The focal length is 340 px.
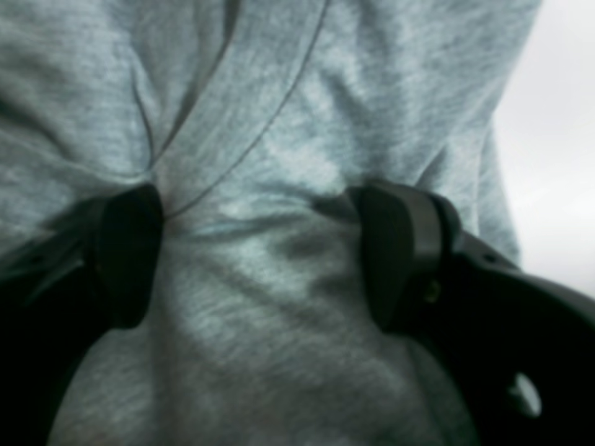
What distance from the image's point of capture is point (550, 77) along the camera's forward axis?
127mm

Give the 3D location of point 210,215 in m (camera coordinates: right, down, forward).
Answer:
(-0.024, -0.002, 0.091)

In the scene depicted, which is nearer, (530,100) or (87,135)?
(87,135)

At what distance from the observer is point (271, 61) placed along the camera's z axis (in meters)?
0.09

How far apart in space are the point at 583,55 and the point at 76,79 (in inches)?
6.68

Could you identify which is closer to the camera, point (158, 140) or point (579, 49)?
point (158, 140)

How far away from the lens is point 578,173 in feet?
0.41

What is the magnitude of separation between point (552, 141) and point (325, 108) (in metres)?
0.09

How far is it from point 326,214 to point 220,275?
35 mm

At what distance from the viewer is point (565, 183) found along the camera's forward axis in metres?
0.12

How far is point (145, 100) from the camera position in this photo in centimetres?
9.5

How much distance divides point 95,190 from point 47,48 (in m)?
0.04

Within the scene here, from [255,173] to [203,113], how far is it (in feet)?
0.07

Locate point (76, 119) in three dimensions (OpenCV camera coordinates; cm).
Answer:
(-6.2, -2.9, 8.9)

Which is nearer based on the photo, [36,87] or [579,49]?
[36,87]

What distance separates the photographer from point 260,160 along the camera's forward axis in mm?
91

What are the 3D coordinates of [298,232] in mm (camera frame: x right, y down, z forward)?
(0, 3, 97)

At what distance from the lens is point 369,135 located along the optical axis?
9.7 centimetres

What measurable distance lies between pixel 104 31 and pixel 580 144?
16.0 cm

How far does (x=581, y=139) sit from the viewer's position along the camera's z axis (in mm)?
126

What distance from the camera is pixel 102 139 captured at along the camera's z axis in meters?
0.09
